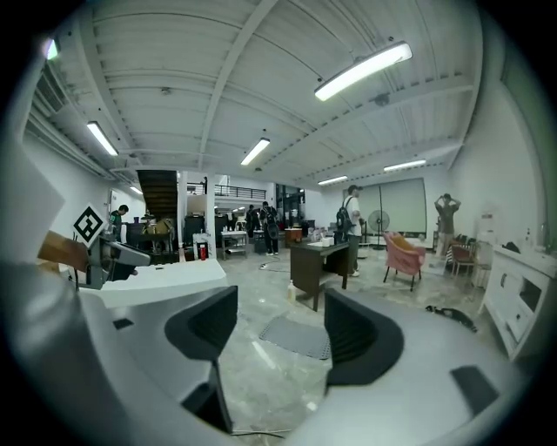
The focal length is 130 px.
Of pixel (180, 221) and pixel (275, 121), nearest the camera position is pixel (275, 121).
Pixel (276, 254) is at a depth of 4.18 m.
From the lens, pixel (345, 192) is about 4.80 m away.
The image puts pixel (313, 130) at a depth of 2.32 m.
